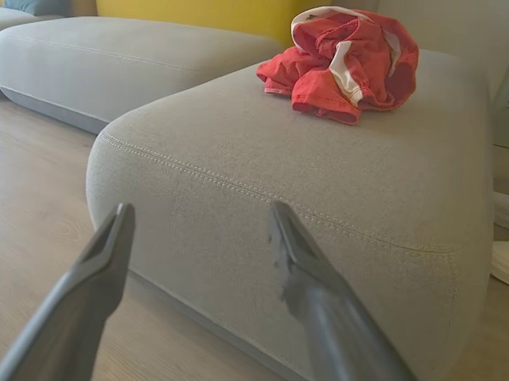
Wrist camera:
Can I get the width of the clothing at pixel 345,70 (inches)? 7.9 in
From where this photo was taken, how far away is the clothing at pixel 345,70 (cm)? 50.0 cm
